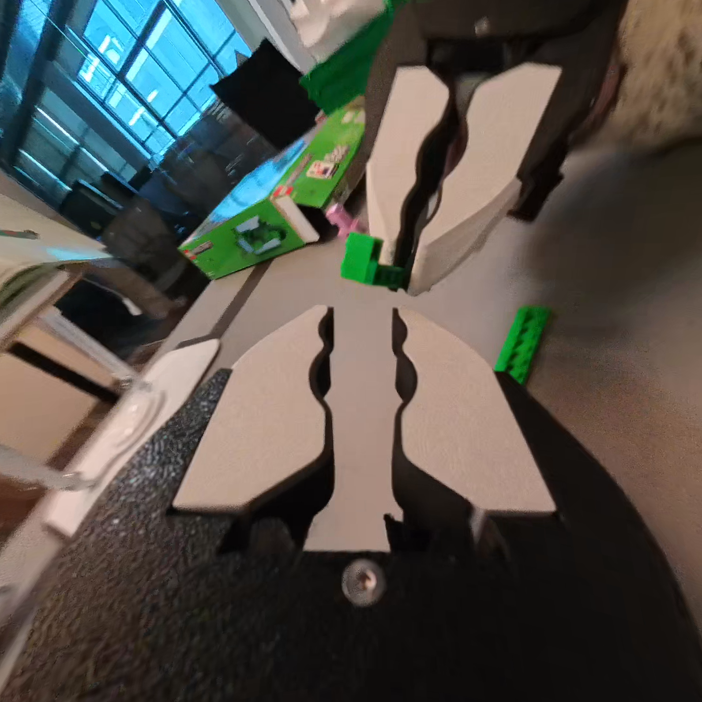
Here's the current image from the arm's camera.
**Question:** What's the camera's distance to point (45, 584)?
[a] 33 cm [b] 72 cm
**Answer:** a

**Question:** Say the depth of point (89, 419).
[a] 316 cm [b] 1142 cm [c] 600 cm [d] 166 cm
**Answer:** a

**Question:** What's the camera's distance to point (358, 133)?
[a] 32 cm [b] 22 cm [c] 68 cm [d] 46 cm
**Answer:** d

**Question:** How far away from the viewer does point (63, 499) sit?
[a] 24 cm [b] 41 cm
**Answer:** b

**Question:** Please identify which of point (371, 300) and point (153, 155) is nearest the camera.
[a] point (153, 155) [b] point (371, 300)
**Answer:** b

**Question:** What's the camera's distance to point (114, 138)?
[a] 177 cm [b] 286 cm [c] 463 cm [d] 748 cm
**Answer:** c

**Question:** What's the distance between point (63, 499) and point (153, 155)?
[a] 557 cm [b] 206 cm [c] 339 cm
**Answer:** a

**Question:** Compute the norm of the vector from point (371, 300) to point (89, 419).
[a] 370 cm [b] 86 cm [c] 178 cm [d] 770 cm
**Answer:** a

